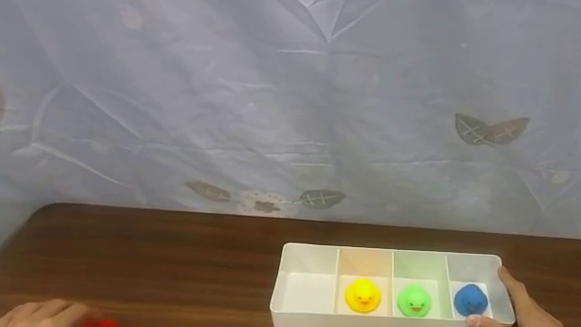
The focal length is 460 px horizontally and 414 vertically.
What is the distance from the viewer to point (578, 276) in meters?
0.608

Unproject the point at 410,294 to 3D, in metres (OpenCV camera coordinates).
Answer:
(0.154, 0.187, 0.561)

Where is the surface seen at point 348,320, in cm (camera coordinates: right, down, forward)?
(6.6, 20.5, 51.8)

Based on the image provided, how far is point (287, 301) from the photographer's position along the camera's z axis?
52.4 centimetres

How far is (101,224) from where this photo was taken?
0.762 meters

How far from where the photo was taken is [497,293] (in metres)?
0.566

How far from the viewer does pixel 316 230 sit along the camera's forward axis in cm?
74.7

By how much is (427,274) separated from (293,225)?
247 millimetres

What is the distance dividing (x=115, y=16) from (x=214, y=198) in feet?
0.986

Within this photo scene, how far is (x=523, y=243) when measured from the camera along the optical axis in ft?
2.241

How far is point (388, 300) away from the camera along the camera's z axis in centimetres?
58.9

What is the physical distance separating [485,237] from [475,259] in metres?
0.159

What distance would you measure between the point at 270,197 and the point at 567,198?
1.429 feet

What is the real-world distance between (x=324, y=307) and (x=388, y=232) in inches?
10.95

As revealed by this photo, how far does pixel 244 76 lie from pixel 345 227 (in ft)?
1.120

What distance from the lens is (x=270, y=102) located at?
1.847 ft

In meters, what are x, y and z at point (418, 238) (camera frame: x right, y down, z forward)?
(0.207, 0.134, 0.721)

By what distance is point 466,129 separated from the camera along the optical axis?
0.552 meters
